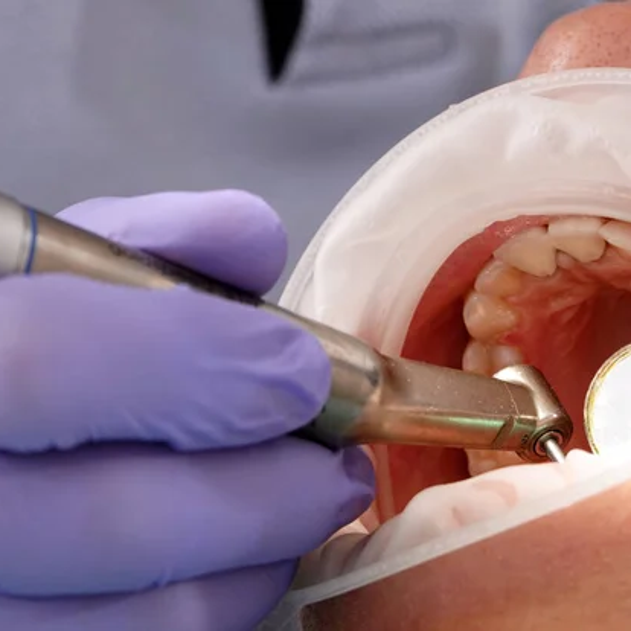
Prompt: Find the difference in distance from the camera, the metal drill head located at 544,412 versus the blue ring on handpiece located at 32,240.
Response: Around 4.7 centimetres deeper.

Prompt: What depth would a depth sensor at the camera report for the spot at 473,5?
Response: 39.8 centimetres from the camera.

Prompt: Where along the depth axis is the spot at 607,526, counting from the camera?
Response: The depth is 25.1 centimetres.

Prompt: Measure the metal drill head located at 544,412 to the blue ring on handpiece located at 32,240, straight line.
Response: ~9.8 centimetres

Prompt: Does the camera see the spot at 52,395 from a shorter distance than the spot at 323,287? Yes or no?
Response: Yes.

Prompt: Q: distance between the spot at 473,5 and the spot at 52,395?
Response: I'd say 20.1 centimetres.

